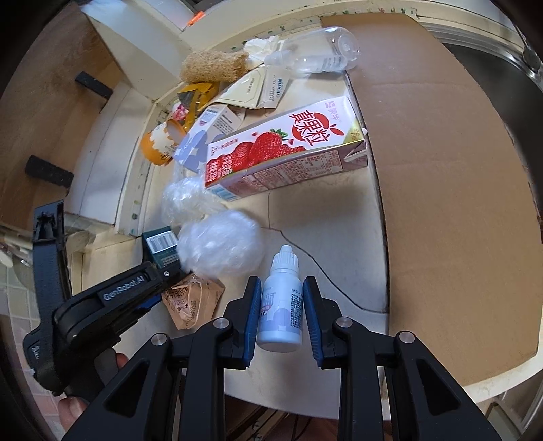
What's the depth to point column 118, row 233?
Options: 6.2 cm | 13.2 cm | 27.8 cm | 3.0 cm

27.8 cm

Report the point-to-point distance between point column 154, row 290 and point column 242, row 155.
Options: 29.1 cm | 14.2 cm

14.2 cm

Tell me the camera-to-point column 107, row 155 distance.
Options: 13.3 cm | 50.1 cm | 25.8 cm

25.8 cm

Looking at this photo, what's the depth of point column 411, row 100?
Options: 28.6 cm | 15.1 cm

15.1 cm

